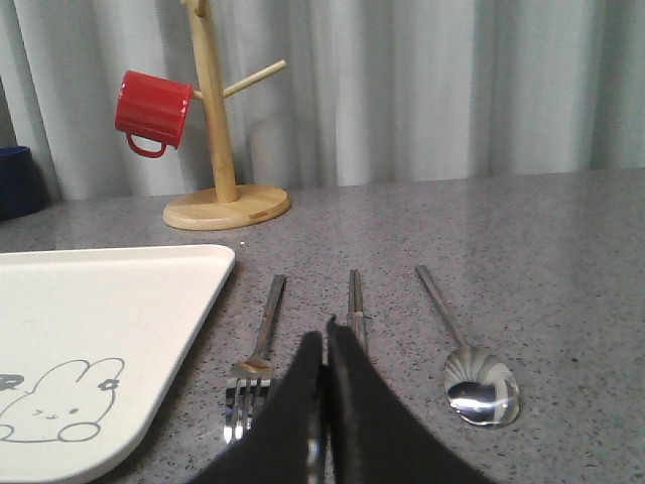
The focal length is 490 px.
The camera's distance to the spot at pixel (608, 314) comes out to 325 millimeters.
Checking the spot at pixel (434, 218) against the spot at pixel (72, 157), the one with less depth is the spot at pixel (434, 218).
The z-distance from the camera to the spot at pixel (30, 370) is 306 millimeters.
